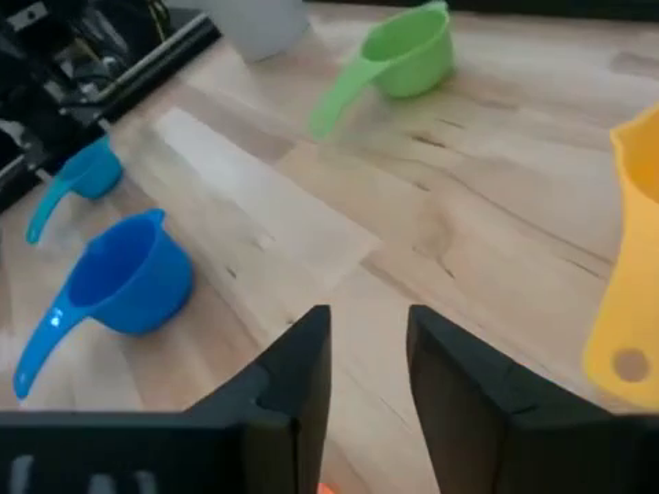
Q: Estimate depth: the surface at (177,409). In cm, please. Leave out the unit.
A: 25.9
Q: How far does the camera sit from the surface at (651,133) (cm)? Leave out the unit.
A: 19.0
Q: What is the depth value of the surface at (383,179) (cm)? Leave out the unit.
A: 30.8
